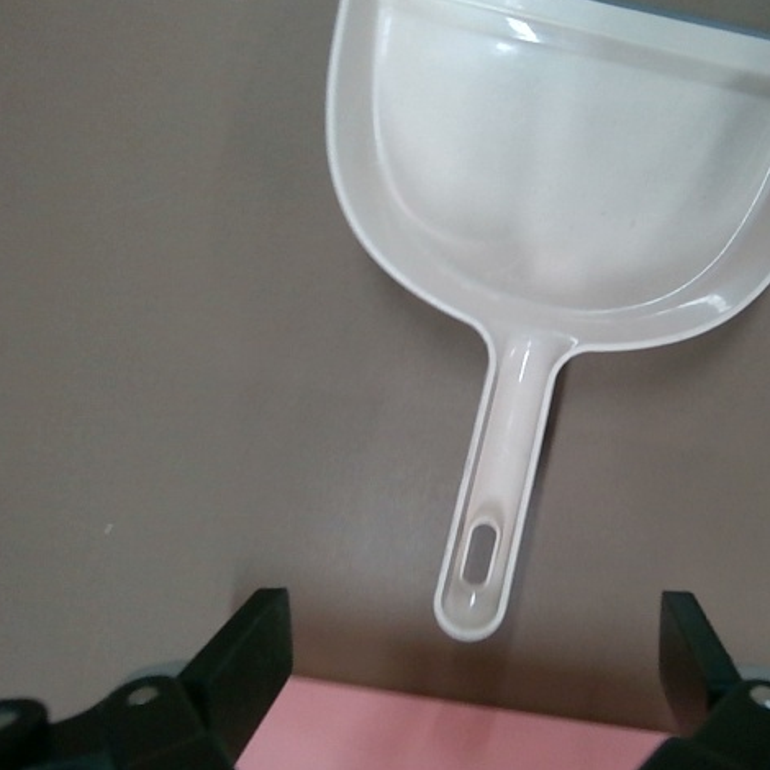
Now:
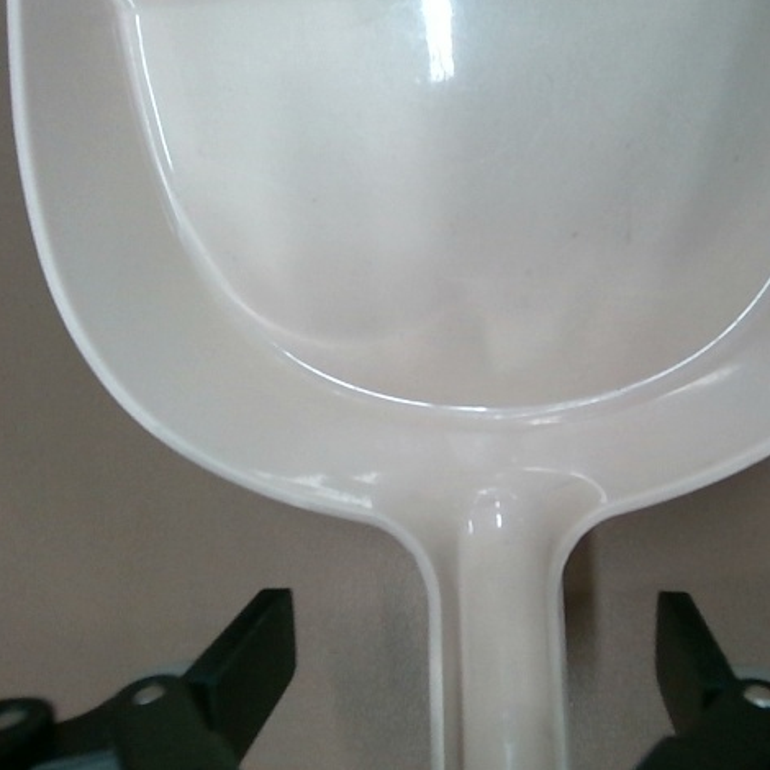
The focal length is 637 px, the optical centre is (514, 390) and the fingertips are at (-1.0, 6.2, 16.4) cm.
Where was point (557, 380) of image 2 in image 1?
[570, 295]
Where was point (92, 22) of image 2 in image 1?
[370, 10]
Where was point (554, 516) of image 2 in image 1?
[554, 351]
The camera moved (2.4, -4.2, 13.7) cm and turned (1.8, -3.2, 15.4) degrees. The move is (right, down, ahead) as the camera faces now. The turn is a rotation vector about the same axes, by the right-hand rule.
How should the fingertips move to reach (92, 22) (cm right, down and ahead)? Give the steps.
Same point in image 1: (370, 10)
Lens distortion: small
Corrected for the turn = (370, 10) rotated by (-1.8, 3.2, -15.4) degrees = (319, 87)
Parallax in x = 319 - 92 = 227 px
Pixels from centre = 319 - 514 = -195 px
Depth = (focal length * move right - pixels from centre * move ahead) / parallax = (637 * 2.4 - (-195) * 13.7) / 227 = (1528.8 - (-2671.5)) / 227 = 4200.3 / 227 = 18.5 cm
Right of the camera: about -12.4 cm
Down from the camera: about -10.8 cm
From the fingertips = (right, down, depth) - fingertips = (-12.4, -10.8, 18.5) - (-1.0, 6.2, 16.4) = (-11.4, -17.0, 2.1) cm
Between the fingers? no
